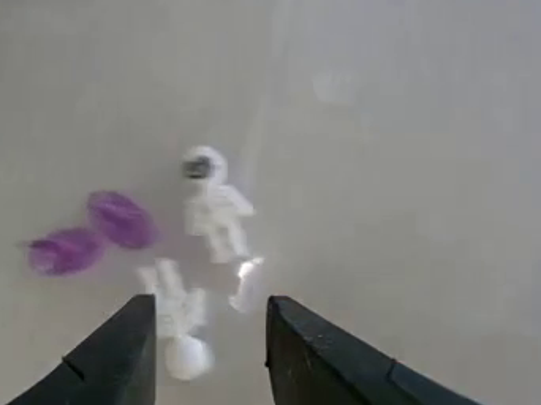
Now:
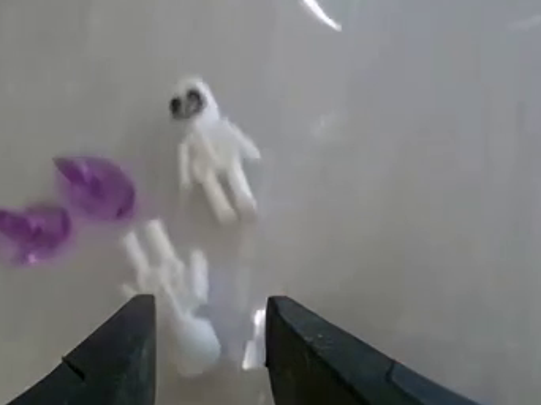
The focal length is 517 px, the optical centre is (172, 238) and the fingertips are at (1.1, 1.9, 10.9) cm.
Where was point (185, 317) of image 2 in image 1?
[186, 338]
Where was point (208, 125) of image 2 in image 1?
[213, 189]
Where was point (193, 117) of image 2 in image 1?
[201, 180]
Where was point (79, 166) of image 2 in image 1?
[107, 206]
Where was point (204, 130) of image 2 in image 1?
[210, 193]
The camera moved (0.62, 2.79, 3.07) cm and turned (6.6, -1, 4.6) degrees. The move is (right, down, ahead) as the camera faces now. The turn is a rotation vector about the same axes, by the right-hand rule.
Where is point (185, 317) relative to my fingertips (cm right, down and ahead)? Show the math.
Same point in image 1: (186, 338)
Lens distortion: small
Corrected for the turn = (186, 338) rotated by (-6.6, 1, -4.6) degrees = (206, 400)
Parallax in y = 400 - 317 = 83 px
Pixels from centre = 400 - 238 = 162 px
Depth = (focal length * move down - pixels from centre * move ahead) / parallax = (517 * 2.79 - 162 * 3.07) / 83 = (1442.43 - 497.34) / 83 = 945.09 / 83 = 11.4 cm
Right of the camera = (x - centre x) * depth / focal length = (185 - 172) * 11.4 / 517 = 0.3 cm
Down from the camera = (y - centre y) * depth / focal length = (317 - 238) * 11.4 / 517 = 1.7 cm
Offset = (right, down, depth) - fingertips = (0.3, 1.7, 11.4) - (1.1, 1.9, 10.9) = (-0.8, -0.2, 0.5) cm
Would closing now pinch that exact spot? yes
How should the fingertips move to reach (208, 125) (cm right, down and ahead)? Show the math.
Same point in image 1: (213, 189)
Lens distortion: small
Corrected for the turn = (213, 189) rotated by (-6.6, 1, -4.6) degrees = (220, 245)
Parallax in y = 245 - 125 = 120 px
Pixels from centre = 245 - 238 = 7 px
Depth = (focal length * move down - pixels from centre * move ahead) / parallax = (517 * 2.79 - 7 * 3.07) / 120 = (1442.43 - 21.49) / 120 = 1420.94 / 120 = 11.8 cm
Right of the camera = (x - centre x) * depth / focal length = (208 - 172) * 11.8 / 517 = 0.8 cm
Down from the camera = (y - centre y) * depth / focal length = (125 - 238) * 11.8 / 517 = -2.6 cm
Offset = (right, down, depth) - fingertips = (0.8, -2.6, 11.8) - (1.1, 1.9, 10.9) = (-0.3, -4.5, 0.9) cm
Would closing now pinch that exact spot? no
